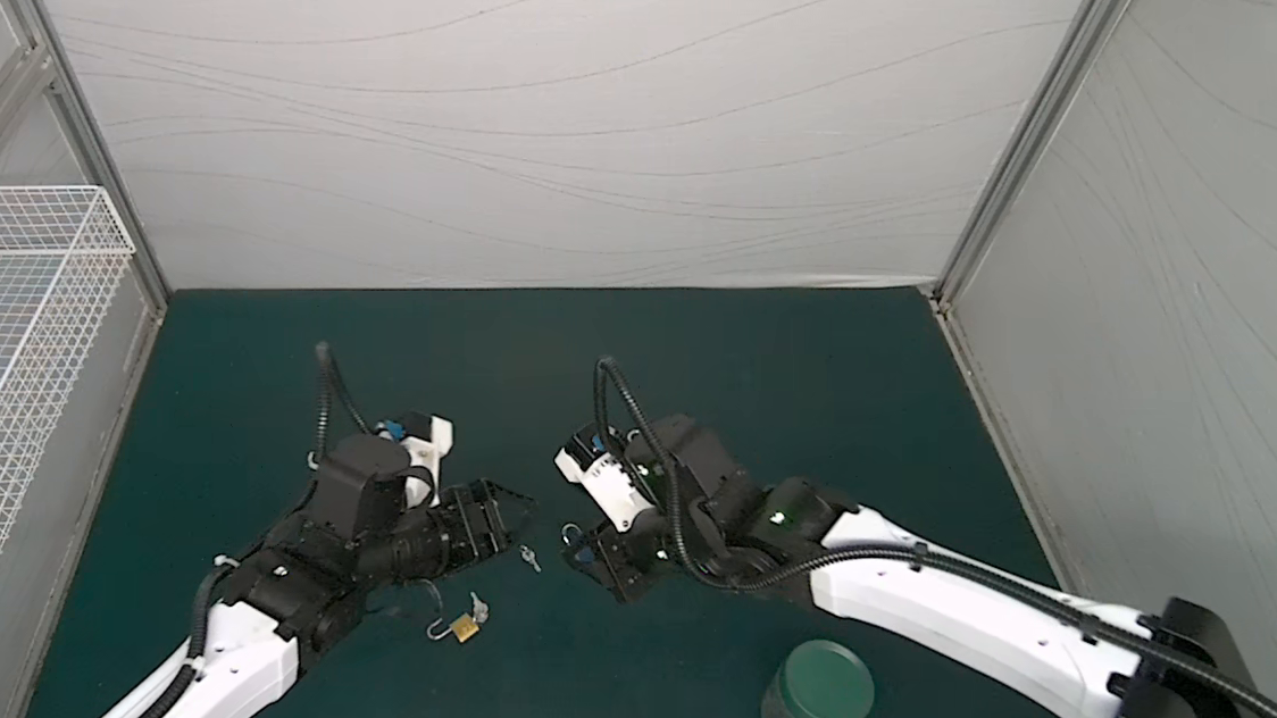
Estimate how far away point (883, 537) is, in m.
0.557
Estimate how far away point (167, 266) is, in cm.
123.9
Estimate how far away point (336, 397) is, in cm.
72.2
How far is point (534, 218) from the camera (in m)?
1.174
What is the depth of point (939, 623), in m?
0.507
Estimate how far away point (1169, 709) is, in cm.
42.1
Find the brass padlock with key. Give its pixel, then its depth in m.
(464, 627), 0.904 m
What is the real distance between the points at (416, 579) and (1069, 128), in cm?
95.9
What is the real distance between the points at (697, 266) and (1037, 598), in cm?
82.4
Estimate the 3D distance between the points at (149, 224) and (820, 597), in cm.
101.1
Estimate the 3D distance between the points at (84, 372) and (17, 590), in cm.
35.3
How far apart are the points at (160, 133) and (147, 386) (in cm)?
34.0
